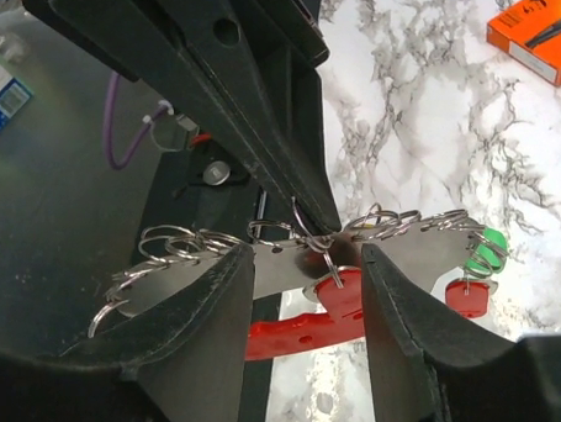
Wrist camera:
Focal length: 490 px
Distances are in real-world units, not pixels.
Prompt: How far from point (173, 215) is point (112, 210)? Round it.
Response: Just about 8 centimeters.

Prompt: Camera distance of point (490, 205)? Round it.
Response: Close to 41 centimeters.

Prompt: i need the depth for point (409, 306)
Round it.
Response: Estimated at 9 centimeters.

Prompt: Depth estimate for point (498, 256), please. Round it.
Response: Point (498, 256) sits about 20 centimeters away.

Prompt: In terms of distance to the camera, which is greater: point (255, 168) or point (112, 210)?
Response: The farther one is point (112, 210).

